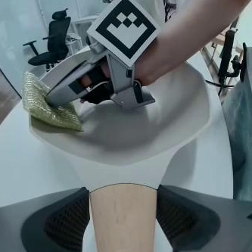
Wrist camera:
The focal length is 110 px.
> Please tell me the depth of the point at (177,75) as seen from the camera.
about 0.227 m
> Verify: the point at (160,80) has smaller depth from the camera than the point at (145,81).
no
> Give me the direct distance from the point at (145,81) to the point at (126,26).
about 0.092 m
> Need to know the nearer one: the point at (206,163) or the point at (63,41).
the point at (206,163)
> At what distance from the camera does the point at (126,26) appear?
about 0.108 m
> How far away does the point at (15,145) sit from the point where this was shot?
about 0.211 m
> Using depth, how far is the point at (160,80) from the point at (177,75)?
about 0.047 m
